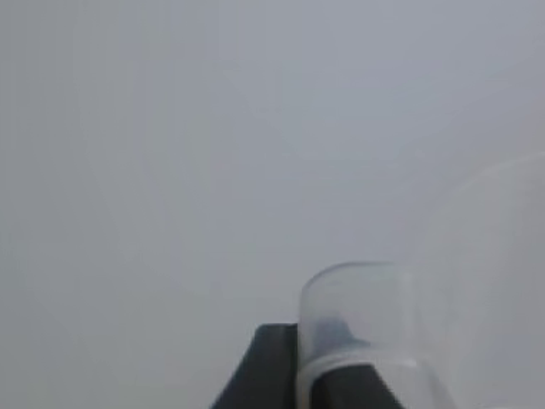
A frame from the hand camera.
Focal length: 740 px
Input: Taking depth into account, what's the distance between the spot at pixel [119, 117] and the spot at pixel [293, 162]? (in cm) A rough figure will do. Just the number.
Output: 10
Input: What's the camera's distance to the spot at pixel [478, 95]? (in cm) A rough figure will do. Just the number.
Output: 42
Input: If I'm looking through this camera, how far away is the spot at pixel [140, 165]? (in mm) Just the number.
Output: 407
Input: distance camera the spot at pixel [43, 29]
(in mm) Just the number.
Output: 404
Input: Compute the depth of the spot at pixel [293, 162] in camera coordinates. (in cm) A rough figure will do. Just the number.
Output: 41
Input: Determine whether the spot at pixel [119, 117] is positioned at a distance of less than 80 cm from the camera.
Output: Yes.
